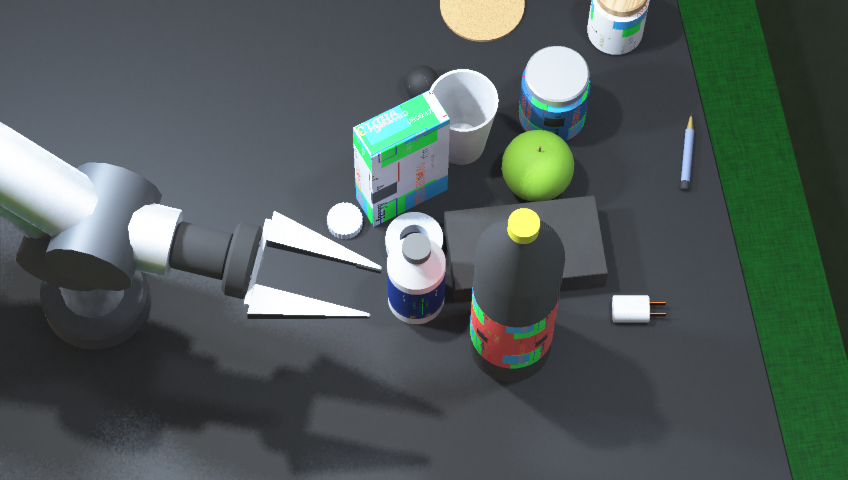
the charger seen at column 633, row 308 camera distance: 2.34m.
viewer distance to the bottle seen at column 416, row 279: 2.26m.
straight-line distance pixel column 417, row 44 to the cup seen at column 467, row 112: 0.12m.
the cup seen at column 467, row 112 observed depth: 2.42m.
